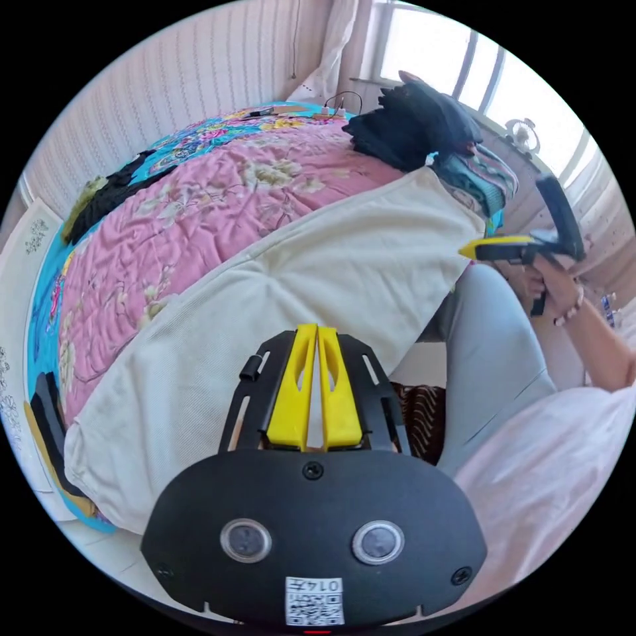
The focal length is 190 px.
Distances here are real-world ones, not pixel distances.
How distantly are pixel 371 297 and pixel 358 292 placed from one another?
3.0 centimetres

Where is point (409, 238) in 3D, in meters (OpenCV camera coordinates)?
(0.205, -0.201, 0.380)

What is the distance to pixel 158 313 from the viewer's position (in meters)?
0.259

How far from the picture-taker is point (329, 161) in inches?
19.93

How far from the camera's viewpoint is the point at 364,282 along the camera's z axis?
1.103 feet

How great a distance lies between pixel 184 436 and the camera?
0.193 meters

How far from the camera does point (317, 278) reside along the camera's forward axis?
31.0cm

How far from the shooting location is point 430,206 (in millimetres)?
416

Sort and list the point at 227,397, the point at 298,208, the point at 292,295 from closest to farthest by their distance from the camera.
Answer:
the point at 227,397, the point at 292,295, the point at 298,208

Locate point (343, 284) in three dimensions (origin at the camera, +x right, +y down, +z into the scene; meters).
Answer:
(0.039, -0.071, 0.318)

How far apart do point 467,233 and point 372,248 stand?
1.128ft

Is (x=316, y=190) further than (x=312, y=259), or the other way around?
(x=316, y=190)

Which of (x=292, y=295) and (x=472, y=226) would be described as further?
(x=472, y=226)

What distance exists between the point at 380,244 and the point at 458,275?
0.224 m

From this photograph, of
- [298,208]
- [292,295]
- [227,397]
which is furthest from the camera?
[298,208]

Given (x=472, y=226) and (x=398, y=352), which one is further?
(x=472, y=226)

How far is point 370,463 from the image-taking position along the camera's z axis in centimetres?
4.8

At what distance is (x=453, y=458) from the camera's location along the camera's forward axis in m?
0.237

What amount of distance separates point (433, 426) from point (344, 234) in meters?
0.448

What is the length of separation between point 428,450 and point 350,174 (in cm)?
77.0

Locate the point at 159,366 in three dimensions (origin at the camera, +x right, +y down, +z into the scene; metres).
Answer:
(-0.241, 0.061, 0.212)

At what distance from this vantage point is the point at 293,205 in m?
0.403

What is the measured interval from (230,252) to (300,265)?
0.156 meters
